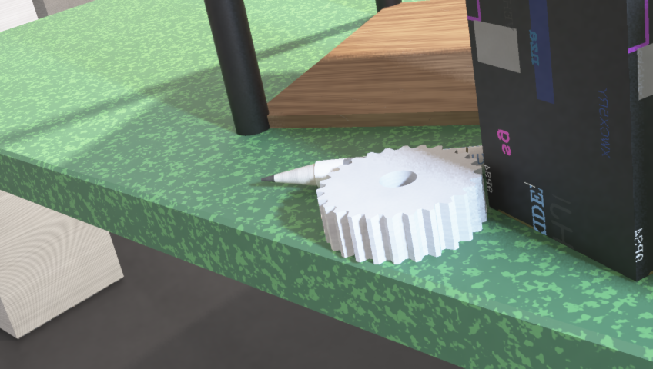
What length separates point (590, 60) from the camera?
22.0 cm

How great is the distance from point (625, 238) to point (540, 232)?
0.130 ft

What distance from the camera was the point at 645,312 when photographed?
0.729 feet

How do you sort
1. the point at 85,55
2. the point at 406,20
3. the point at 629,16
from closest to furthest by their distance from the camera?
1. the point at 629,16
2. the point at 406,20
3. the point at 85,55

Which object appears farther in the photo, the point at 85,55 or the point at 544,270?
the point at 85,55

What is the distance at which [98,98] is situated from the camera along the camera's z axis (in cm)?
51.4

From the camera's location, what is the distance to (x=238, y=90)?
1.290ft

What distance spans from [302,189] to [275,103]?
9.6cm

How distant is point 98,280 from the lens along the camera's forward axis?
5.076 ft

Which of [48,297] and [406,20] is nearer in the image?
[406,20]

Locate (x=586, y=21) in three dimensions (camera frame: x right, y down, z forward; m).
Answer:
(0.067, -0.042, 0.216)

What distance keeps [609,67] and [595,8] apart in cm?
1.5

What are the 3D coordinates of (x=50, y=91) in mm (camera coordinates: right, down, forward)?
(-182, -61, 549)

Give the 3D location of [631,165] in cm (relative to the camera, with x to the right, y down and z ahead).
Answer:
(8.0, -0.5, 22.0)

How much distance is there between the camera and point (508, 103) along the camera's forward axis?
25.9cm

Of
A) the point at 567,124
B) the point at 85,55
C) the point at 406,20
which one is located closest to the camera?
the point at 567,124

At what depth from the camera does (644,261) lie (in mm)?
233

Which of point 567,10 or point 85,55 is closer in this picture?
point 567,10

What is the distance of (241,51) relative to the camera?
386mm

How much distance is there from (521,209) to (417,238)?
0.037m

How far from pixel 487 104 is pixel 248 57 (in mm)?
153

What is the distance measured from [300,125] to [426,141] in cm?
7.1

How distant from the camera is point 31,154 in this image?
43.8 cm
